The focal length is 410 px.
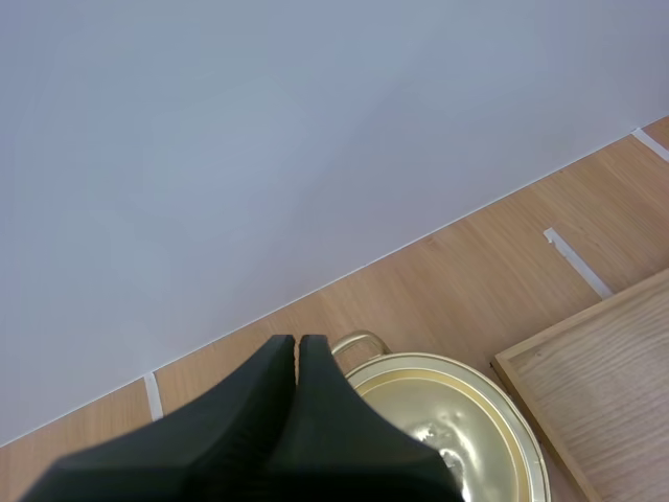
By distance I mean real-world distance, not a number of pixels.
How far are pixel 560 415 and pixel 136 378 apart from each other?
0.411 metres

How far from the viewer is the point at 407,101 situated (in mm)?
283

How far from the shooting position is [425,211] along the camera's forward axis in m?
0.411

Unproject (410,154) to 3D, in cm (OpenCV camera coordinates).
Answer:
(5.5, -7.8, 33.0)

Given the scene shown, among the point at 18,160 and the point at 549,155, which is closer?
the point at 18,160

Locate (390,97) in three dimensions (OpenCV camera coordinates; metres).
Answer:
(0.033, -0.103, 0.274)

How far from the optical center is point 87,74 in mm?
184

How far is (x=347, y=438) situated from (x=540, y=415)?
1.073 feet

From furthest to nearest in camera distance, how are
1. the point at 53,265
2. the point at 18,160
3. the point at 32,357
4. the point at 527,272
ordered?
the point at 527,272
the point at 32,357
the point at 53,265
the point at 18,160

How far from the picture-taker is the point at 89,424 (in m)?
0.420

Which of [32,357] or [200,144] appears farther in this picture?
[32,357]

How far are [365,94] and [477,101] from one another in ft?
0.343

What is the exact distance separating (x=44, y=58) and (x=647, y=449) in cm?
45.7

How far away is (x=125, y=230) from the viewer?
26.6 centimetres

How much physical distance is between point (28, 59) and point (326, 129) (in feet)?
0.520

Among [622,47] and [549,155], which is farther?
[549,155]

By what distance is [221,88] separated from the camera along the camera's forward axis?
8.54 inches

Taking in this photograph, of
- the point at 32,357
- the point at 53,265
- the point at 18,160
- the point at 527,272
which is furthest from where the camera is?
the point at 527,272

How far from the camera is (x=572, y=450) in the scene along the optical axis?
322 millimetres

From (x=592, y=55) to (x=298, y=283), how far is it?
327mm

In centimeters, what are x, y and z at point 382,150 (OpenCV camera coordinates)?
(3.1, -7.6, 31.1)

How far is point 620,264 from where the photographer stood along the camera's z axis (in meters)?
0.395

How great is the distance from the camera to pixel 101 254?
273 mm
